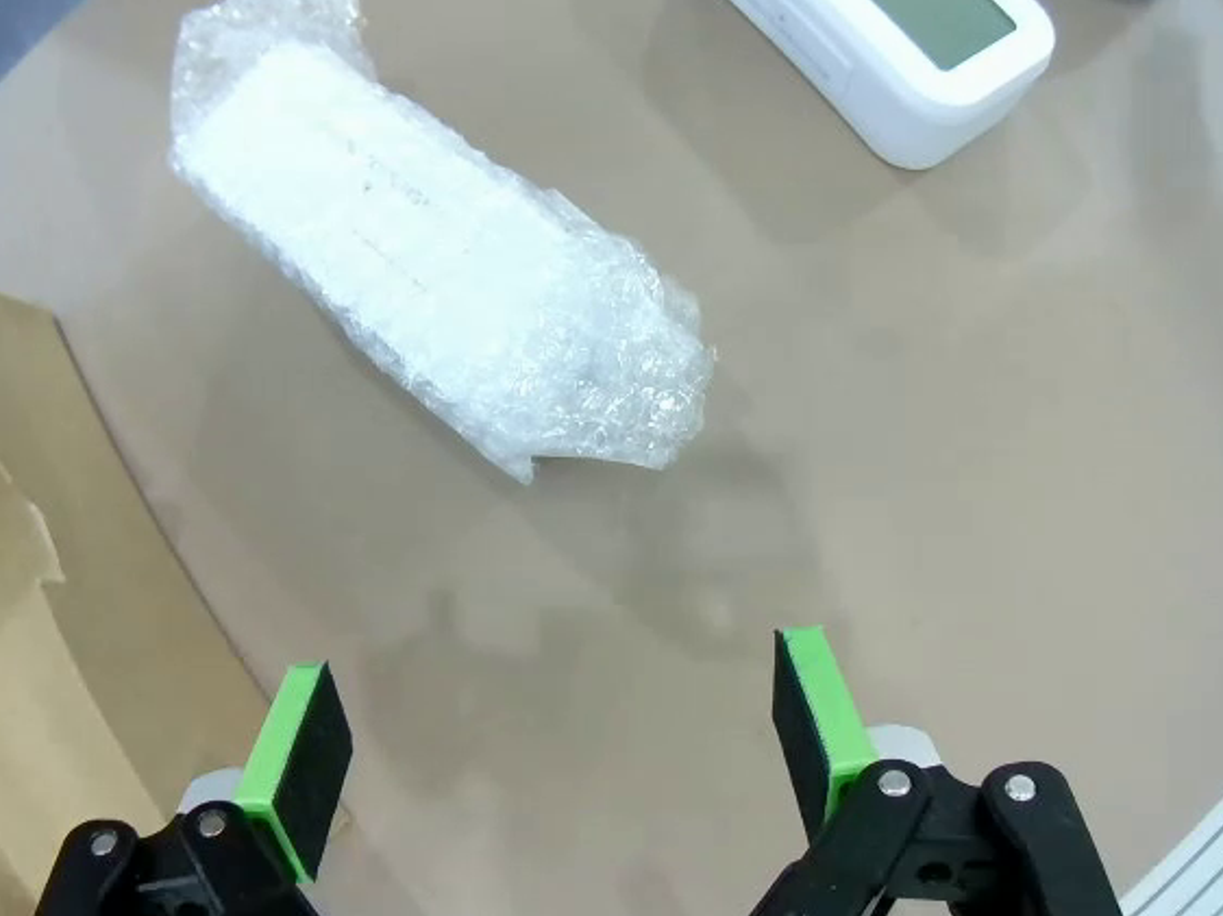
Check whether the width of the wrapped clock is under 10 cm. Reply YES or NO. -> YES
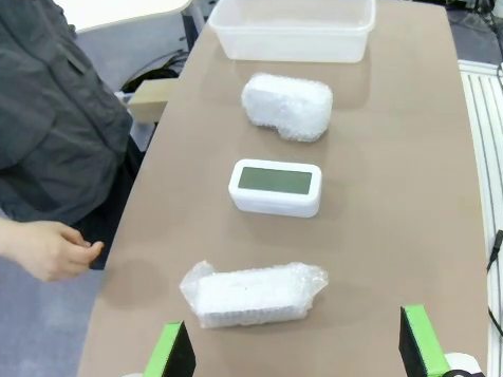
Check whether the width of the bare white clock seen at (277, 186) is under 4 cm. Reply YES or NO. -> NO
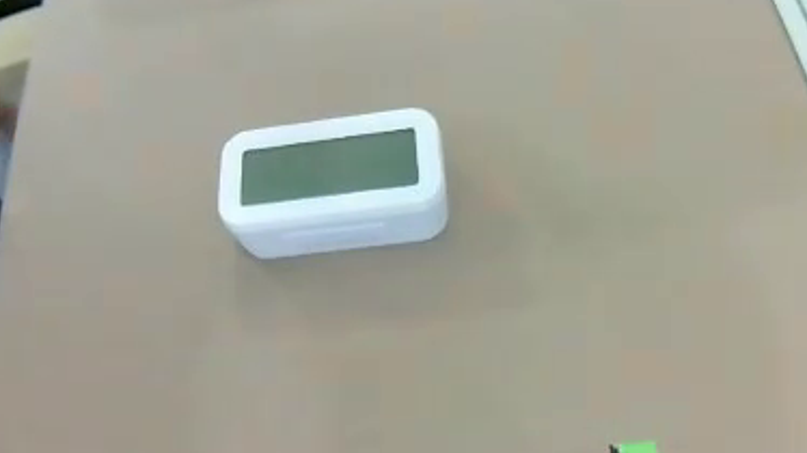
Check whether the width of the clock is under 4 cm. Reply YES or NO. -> NO
